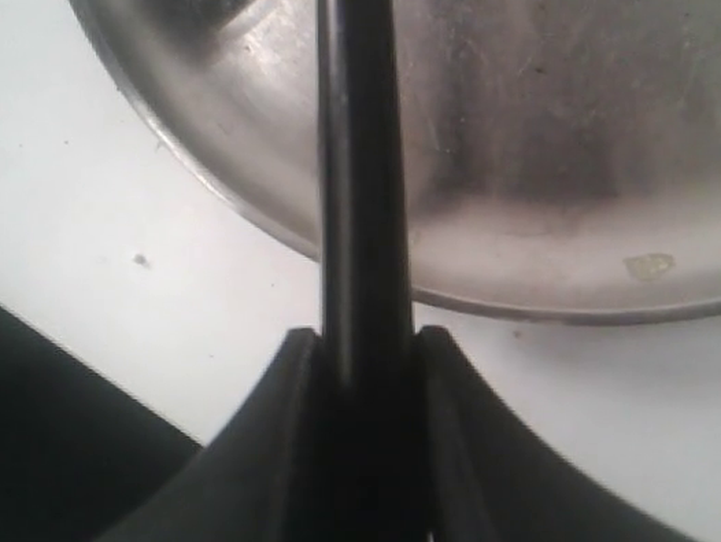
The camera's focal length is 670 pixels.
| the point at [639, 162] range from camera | 0.153 m |
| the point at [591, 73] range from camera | 0.153 m |
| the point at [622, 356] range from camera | 0.169 m |
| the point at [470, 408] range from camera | 0.098 m |
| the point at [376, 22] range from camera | 0.117 m |
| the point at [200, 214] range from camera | 0.195 m |
